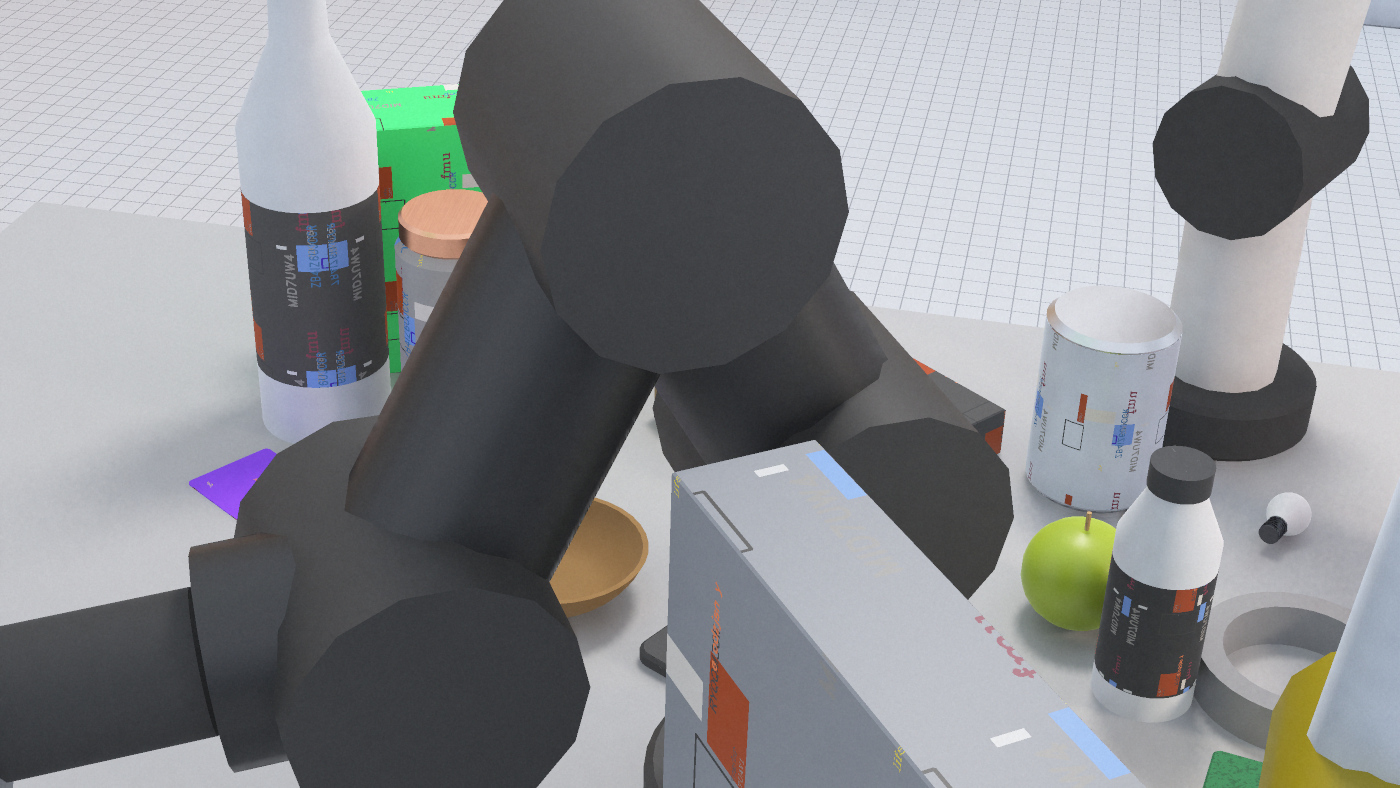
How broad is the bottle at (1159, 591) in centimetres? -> 4.9
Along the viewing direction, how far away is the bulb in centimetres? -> 109.5
